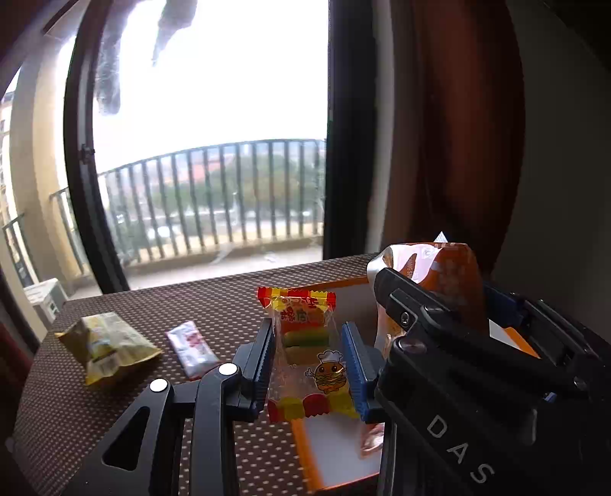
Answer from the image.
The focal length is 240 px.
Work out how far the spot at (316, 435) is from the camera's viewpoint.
Roughly 22.2cm.
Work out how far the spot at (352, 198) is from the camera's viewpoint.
Roughly 66.5cm.
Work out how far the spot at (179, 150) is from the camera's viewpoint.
Roughly 50.2cm.
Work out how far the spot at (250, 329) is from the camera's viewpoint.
Roughly 37.7cm.
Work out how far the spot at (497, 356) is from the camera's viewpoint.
Roughly 4.5cm.
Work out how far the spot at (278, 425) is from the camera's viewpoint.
Roughly 23.5cm.
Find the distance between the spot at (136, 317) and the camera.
Depth: 37.5cm.
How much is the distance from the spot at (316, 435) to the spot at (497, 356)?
25.4cm
